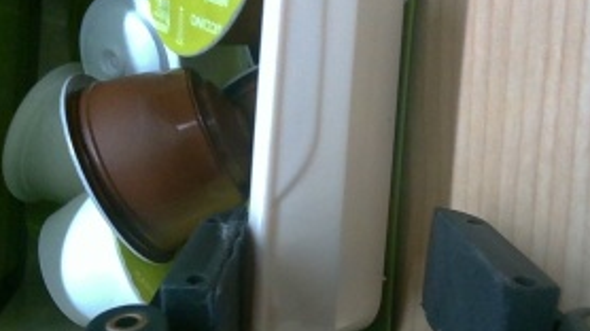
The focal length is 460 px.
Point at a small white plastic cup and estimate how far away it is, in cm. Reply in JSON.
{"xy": [43, 179], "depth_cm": 14.8}
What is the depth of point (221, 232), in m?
0.085
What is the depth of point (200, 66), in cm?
12.2
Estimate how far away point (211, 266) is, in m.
0.074
